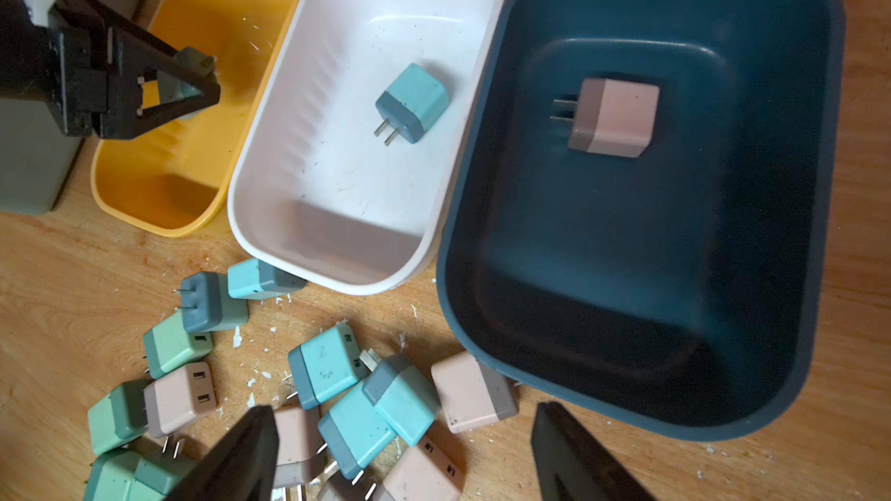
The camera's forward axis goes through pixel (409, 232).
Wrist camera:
### vector from the fingertips to the teal plug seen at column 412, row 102, camera axes (x right, y down, z forward), in millimetres?
(6, -140, 176)

